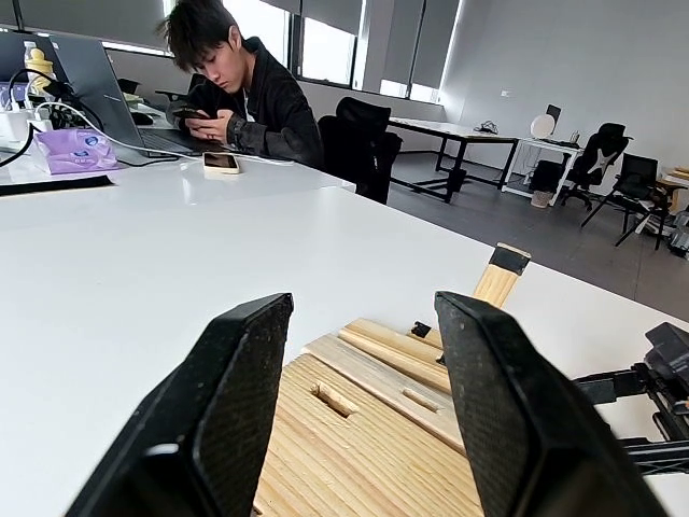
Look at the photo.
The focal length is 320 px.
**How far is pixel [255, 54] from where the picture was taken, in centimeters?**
98.6 centimeters or so.

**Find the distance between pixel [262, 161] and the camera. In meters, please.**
About 1.021 meters.

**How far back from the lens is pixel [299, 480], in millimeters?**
Pixel [299, 480] sits about 190 millimeters away.

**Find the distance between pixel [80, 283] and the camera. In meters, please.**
The camera is 0.372 meters from pixel [80, 283].

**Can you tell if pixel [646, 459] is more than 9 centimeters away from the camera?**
yes

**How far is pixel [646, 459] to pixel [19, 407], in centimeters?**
About 43.4 centimeters.

